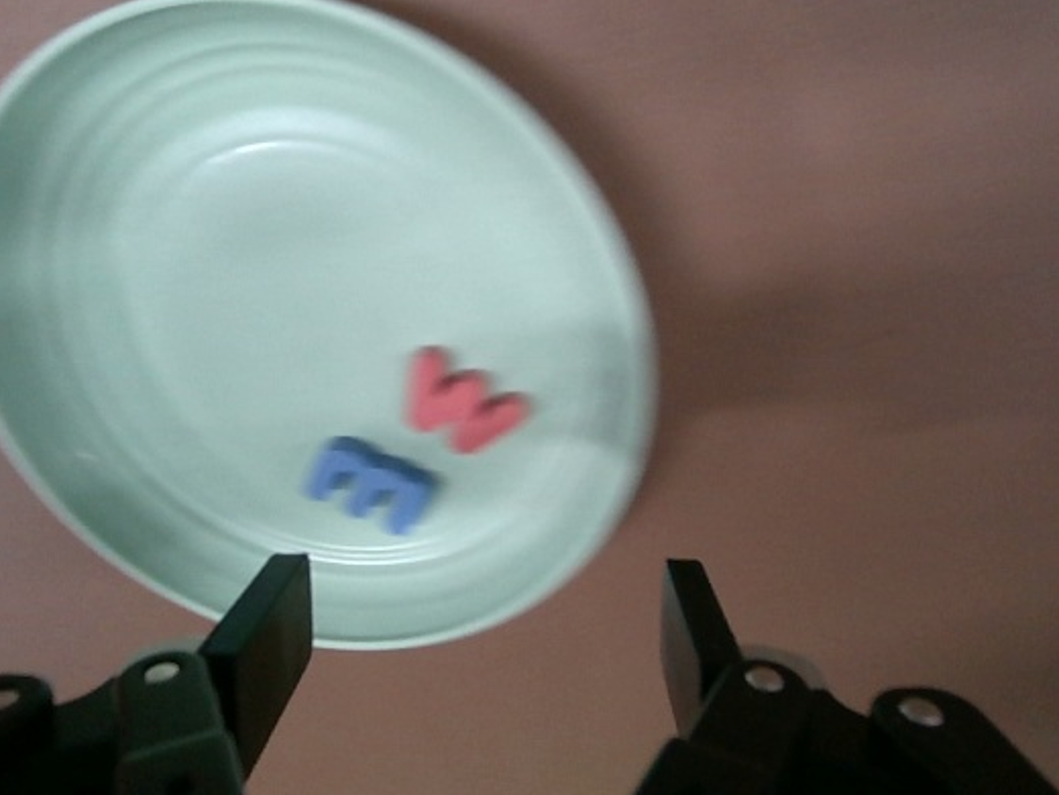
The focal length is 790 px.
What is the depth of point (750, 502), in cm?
24.8
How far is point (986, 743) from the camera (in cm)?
9.7
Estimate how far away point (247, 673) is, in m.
0.12
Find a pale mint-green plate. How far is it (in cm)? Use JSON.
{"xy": [233, 198], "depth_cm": 22.5}
